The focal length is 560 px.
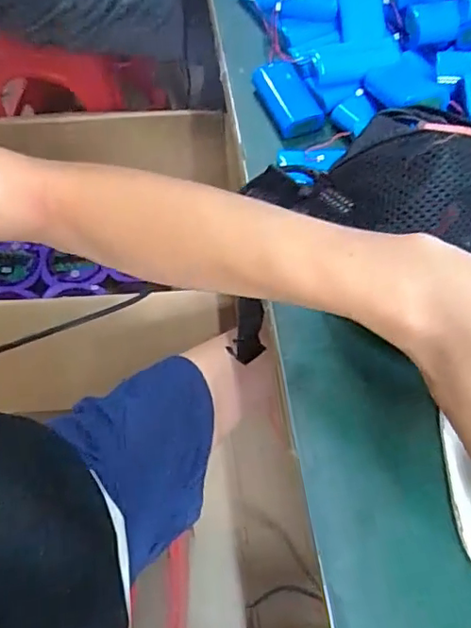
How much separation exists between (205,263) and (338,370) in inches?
4.96

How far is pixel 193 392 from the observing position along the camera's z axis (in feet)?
2.05

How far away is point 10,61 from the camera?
1.01 metres

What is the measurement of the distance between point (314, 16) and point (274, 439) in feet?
2.17

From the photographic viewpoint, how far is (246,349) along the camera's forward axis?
60.0 cm

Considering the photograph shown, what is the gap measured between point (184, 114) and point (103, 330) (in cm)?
43.6

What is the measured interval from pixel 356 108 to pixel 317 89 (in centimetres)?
3.5

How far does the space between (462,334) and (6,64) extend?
1052mm

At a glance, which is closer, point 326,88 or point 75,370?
point 326,88

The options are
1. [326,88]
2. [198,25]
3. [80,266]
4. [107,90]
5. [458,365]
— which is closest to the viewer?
[458,365]

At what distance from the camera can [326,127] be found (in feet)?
1.49

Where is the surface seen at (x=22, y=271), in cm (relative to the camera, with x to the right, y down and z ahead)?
(-44.7, -8.9, 116.4)

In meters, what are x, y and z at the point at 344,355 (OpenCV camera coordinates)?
(0.071, 0.027, 0.369)

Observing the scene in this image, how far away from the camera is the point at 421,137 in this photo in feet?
1.00

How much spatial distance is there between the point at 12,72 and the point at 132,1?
29.0 centimetres

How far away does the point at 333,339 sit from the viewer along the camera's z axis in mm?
371

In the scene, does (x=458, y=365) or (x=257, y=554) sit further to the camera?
(x=257, y=554)

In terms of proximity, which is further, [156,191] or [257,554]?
[257,554]

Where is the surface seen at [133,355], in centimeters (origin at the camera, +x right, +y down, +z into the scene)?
(-14.3, 5.8, 78.3)

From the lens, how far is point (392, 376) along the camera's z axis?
0.36 meters

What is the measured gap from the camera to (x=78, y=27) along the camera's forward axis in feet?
3.09

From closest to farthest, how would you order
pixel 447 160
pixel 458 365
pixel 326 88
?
pixel 458 365
pixel 447 160
pixel 326 88

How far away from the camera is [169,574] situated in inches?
33.54
